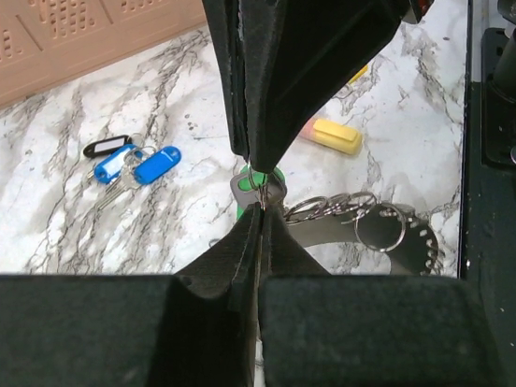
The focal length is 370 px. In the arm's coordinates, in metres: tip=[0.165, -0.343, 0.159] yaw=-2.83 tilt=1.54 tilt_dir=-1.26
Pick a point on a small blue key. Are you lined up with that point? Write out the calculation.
Small blue key: pixel (168, 157)
Spot straight below the gripper: (287, 317)
Offset right in the picture ≈ -0.111 m
Offset up in the picture ≈ 0.146 m
Picture right, in the arm's axes = (cos(yaw), sin(yaw)) = (cos(-2.83), sin(-2.83)) = (-0.952, -0.307)
Picture up, in the arm's axes = (-sin(yaw), cos(yaw)) = (0.307, -0.952)
Move = offset right × picture right + offset up × picture up = -0.111 × (-0.952, -0.307) + 0.146 × (0.307, -0.952) = (0.150, -0.105) m
Goal = tip + move = (0.165, -0.343) + (0.150, -0.105) = (0.315, -0.448) m
Distance to move = √(0.150² + (-0.105)²) = 0.183 m
Lined up (within 0.02 m)? 0.183 ≥ 0.02, so no
